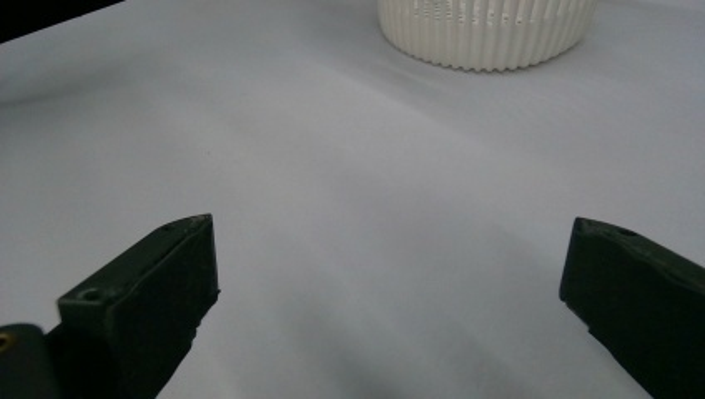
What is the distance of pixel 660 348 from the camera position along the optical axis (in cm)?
6.0

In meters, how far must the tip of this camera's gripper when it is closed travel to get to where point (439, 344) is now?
0.051

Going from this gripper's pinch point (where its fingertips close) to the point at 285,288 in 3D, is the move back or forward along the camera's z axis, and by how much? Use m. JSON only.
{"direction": "forward", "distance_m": 0.038}

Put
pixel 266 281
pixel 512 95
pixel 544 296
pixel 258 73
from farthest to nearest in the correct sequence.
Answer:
pixel 258 73
pixel 512 95
pixel 266 281
pixel 544 296

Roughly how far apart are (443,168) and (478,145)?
0.082 feet

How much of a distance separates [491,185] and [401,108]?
0.079 metres

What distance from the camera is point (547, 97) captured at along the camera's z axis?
0.207 metres

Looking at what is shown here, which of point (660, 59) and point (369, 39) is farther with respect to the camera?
point (369, 39)

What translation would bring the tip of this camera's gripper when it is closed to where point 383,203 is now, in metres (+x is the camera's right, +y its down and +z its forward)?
(0.006, -0.004, 0.060)

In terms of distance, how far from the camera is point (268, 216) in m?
0.178

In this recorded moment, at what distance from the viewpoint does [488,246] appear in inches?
5.84

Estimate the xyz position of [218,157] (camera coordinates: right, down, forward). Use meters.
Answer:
(-0.080, -0.025, 0.218)

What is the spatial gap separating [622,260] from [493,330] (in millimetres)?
69

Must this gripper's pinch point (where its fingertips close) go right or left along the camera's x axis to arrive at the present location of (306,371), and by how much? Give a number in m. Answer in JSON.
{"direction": "left", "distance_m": 0.025}

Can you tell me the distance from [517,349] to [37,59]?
19.61 inches

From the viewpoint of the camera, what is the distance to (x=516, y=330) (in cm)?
12.5

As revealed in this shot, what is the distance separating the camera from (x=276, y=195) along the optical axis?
0.617ft

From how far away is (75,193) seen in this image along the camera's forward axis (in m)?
0.216

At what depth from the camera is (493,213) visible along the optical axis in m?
0.159

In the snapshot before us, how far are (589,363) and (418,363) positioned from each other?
0.054 meters

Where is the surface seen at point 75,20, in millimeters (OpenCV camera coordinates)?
(-342, -221, 444)

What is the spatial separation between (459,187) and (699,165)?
0.103 metres

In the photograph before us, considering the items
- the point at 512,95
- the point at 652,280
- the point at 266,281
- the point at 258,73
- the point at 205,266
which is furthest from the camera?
the point at 258,73

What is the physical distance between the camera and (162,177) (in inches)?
8.40

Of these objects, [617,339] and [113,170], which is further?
[113,170]

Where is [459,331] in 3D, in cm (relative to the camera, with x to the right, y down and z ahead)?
(3.8, 4.7, 12.8)
